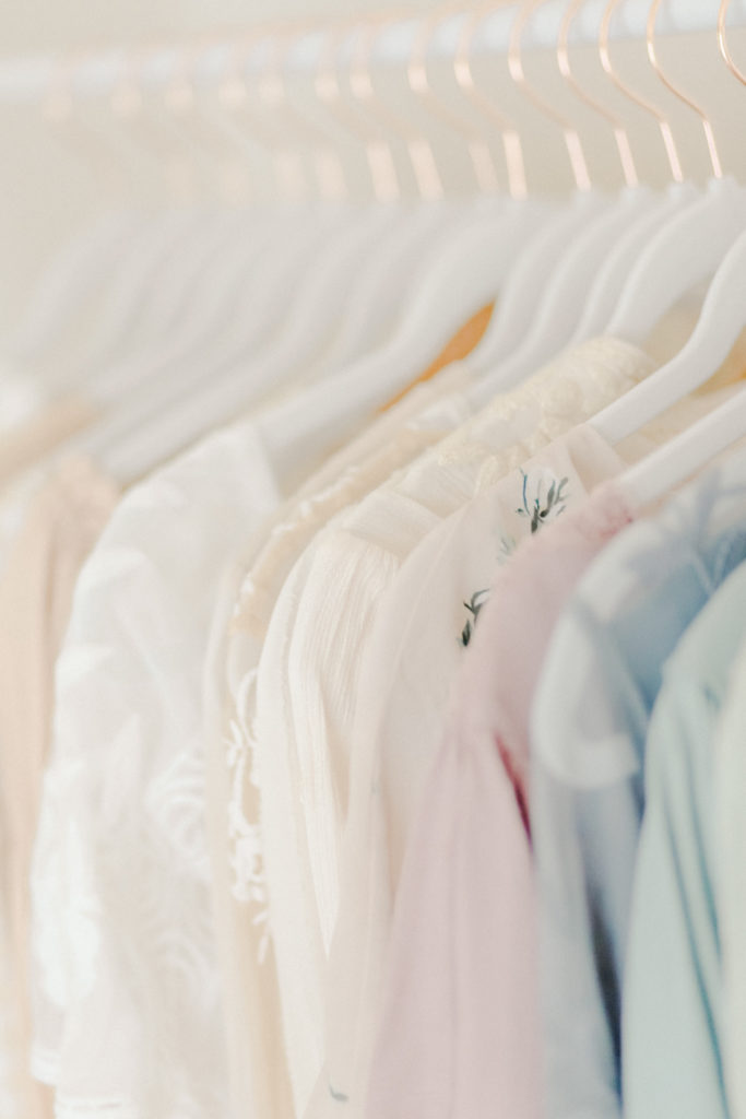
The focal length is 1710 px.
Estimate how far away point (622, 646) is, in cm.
66.8
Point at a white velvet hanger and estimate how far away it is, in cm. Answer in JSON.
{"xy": [226, 304], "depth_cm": 102.7}
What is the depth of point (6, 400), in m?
0.996
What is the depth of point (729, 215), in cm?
81.9
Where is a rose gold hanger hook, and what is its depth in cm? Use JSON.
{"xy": [443, 108], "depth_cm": 96.1}
